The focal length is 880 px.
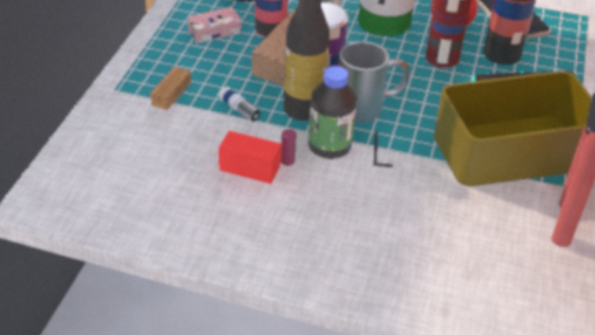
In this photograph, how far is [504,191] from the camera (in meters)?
1.190

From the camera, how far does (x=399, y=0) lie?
1.398 metres

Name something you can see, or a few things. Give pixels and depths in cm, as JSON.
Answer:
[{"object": "can", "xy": [448, 24], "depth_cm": 132.2}, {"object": "bin", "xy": [506, 117], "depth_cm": 128.5}, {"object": "block", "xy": [249, 157], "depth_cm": 115.9}]

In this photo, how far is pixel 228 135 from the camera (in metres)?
1.184

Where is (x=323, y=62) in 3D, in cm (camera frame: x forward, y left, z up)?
(122.0, -3.6, 14.6)

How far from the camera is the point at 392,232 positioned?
1.126m

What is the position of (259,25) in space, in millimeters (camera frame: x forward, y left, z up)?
(1412, 62, 229)

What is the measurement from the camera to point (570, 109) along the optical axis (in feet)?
4.140

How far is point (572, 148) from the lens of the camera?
1188 mm

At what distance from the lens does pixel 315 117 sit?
3.886 ft

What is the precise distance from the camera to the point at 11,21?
135.7 centimetres

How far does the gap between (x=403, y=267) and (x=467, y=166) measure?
0.579ft
